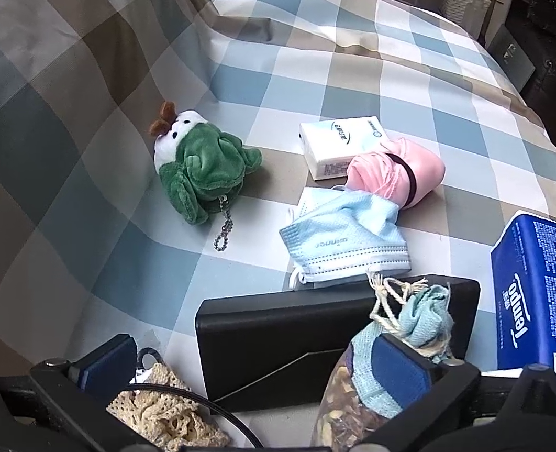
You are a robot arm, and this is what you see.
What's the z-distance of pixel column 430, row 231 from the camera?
11.5 in.
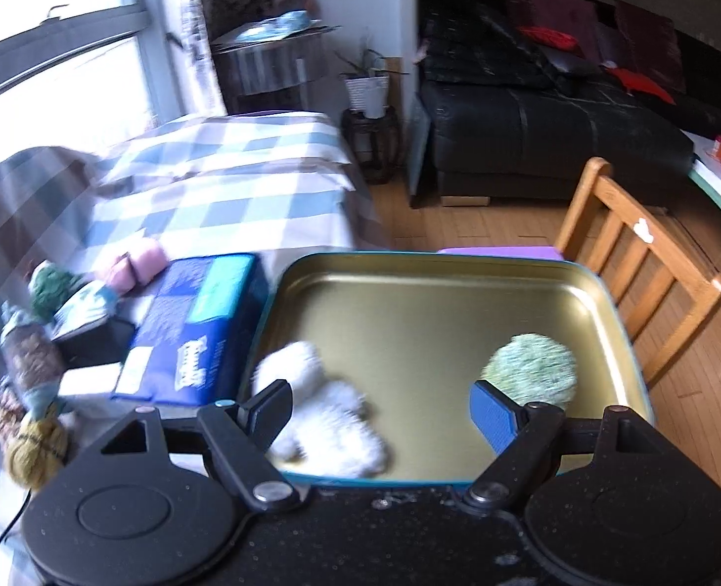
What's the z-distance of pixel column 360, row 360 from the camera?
11.2 in.
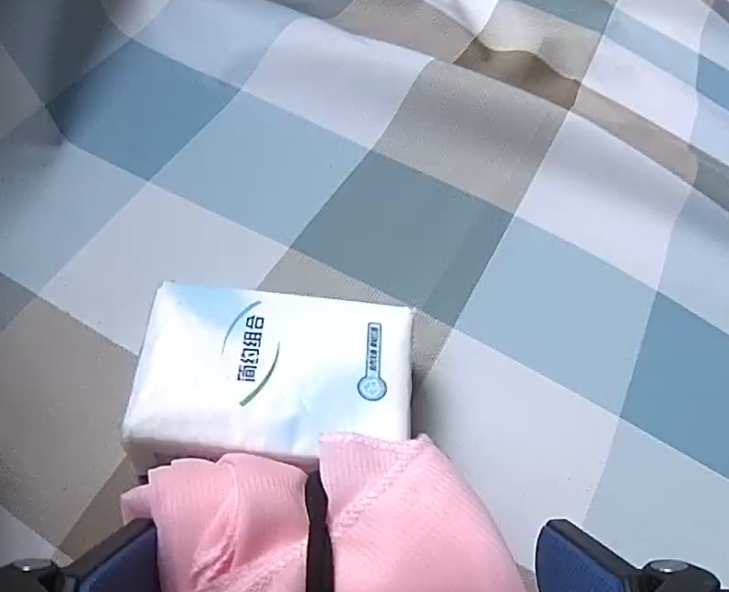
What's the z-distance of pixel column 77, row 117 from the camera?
9.9 in.
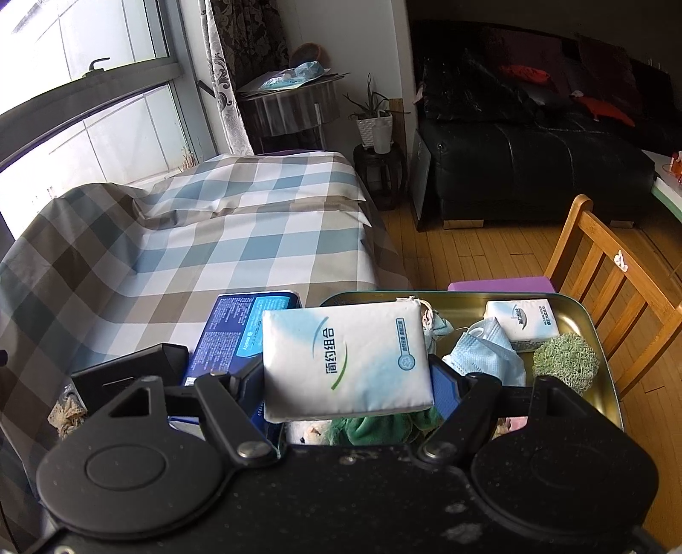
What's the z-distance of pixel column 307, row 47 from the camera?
37.4 in.
